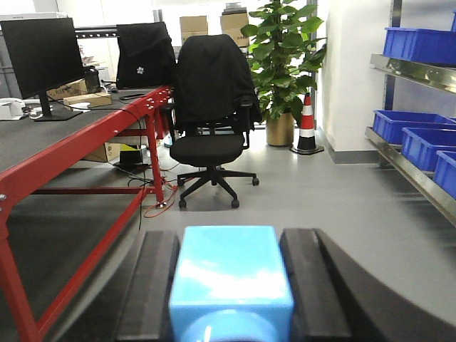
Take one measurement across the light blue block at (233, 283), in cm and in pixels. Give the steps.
Physical size: about 2.8 cm
Edge pixels: (172, 283), (289, 283)
Size in the image = 289 - 172 = 117 px
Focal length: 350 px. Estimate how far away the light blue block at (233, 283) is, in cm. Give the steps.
Distance from the camera = focal length * physical size / size in the image = 350 * 2.8 / 117 = 8.4 cm
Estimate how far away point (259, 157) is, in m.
3.106
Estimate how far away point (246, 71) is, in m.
2.439
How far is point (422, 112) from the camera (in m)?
2.617
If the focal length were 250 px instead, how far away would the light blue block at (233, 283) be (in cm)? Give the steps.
Distance from the camera = focal length * physical size / size in the image = 250 * 2.8 / 117 = 6.0 cm
